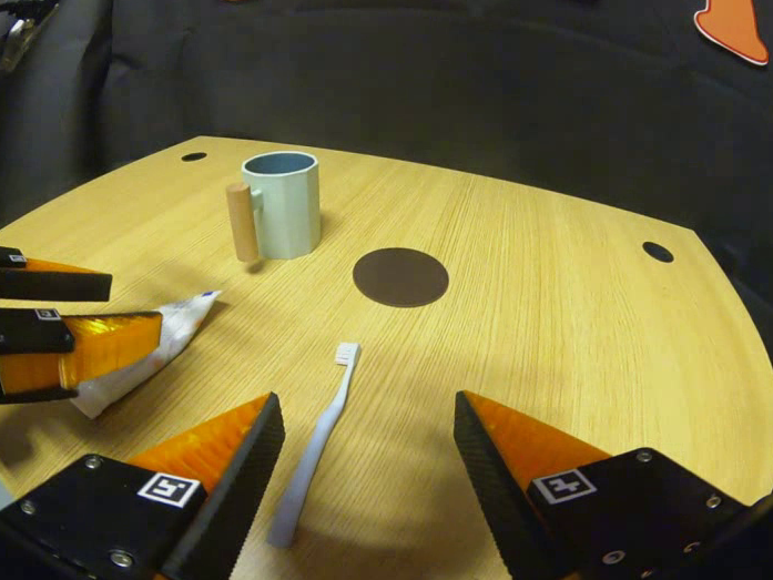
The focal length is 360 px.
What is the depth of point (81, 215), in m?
0.44
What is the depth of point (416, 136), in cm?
59.1
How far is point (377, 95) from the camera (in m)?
0.57
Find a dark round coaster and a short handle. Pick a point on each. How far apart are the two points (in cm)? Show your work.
Dark round coaster: pixel (402, 278), depth ~ 32.3 cm
Short handle: pixel (240, 192), depth ~ 27.6 cm
Gap across the image ~ 15.9 cm
Depth gap = 32.3 - 27.6 = 4.7 cm
Straight-line distance = sqrt(gap across the image**2 + depth gap**2) = sqrt(15.9**2 + 4.7**2) = 16.6 cm
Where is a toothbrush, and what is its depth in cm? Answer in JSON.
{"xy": [288, 511], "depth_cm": 13.5}
